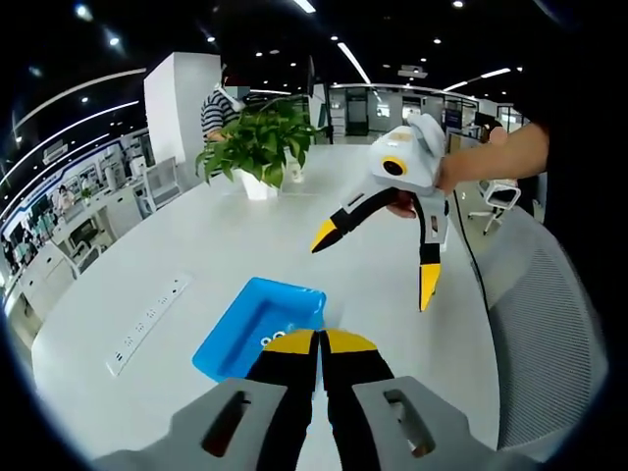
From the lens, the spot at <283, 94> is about 4.64 metres away.
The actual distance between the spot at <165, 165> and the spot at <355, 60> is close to 4.64 metres.
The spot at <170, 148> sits 2.31 metres from the camera.
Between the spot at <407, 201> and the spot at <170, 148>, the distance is 3.35 metres.
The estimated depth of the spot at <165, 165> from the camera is 1.76 metres.
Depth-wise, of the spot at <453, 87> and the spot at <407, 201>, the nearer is the spot at <407, 201>.
